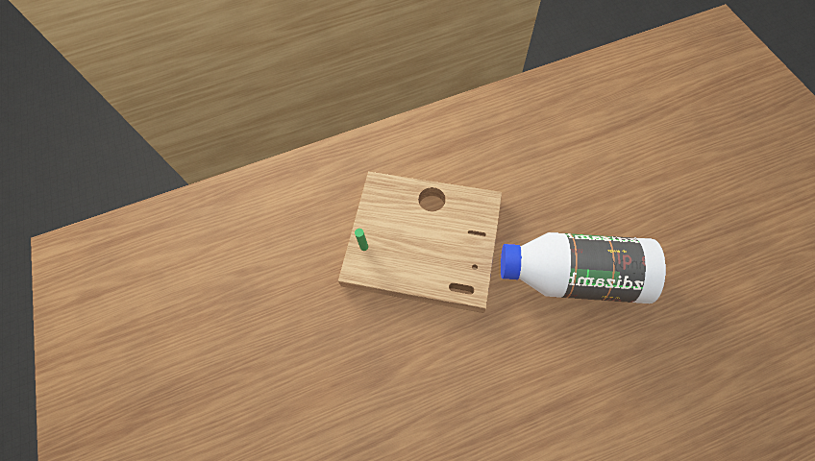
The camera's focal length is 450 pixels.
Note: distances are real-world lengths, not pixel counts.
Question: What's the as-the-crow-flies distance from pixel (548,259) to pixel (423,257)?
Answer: 10.7 centimeters

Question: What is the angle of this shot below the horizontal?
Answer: 66°

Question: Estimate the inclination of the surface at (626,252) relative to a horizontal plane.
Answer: 11°

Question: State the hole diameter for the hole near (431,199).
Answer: 2.6 centimeters

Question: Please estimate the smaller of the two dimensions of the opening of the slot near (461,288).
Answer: 0.8 centimeters

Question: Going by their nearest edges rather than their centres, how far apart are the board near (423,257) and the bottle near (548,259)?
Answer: 0.7 centimeters

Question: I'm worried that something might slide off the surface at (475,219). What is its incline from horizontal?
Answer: 0°

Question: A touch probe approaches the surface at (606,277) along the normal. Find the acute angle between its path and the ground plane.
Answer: 55°

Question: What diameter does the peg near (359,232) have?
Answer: 0.8 centimeters

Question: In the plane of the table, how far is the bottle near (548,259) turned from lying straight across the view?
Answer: 5°

